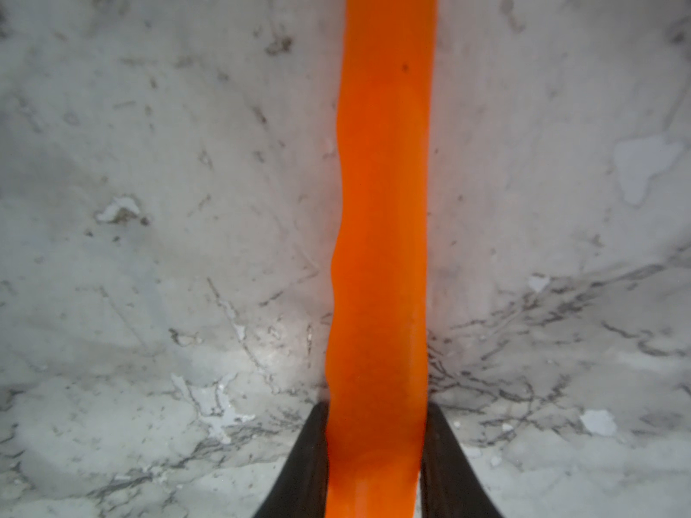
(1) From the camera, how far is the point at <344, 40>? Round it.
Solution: 2 inches
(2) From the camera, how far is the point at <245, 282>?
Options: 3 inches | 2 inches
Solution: 3 inches
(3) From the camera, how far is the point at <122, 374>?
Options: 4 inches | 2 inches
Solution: 4 inches
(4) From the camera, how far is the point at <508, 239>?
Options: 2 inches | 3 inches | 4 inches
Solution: 3 inches
